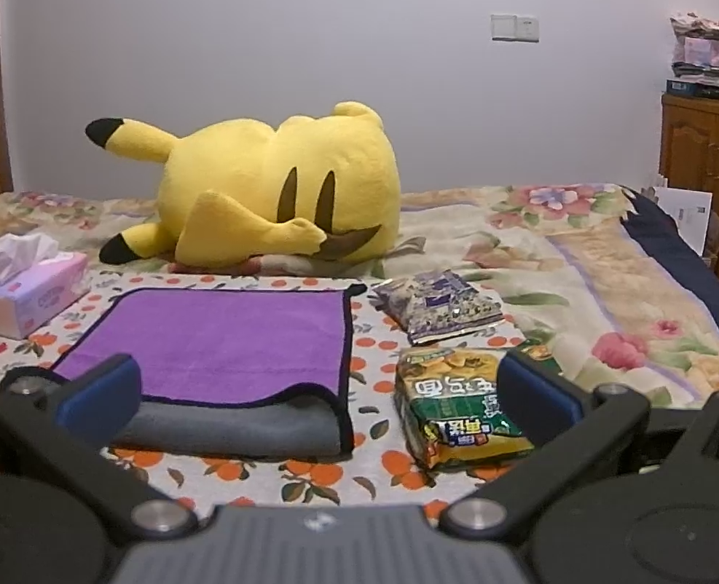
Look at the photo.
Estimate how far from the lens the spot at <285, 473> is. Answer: It's 14.9 inches away.
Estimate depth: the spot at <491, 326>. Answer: About 23.6 inches from the camera.
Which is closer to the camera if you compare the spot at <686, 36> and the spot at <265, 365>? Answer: The spot at <265, 365> is the nearer one.
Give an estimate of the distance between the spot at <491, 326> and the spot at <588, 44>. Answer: Around 60.8 inches.
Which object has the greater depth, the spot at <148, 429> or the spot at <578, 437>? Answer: My answer is the spot at <148, 429>.
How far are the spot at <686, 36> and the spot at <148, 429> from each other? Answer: My estimate is 79.5 inches.
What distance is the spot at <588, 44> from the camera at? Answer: That's 65.1 inches.
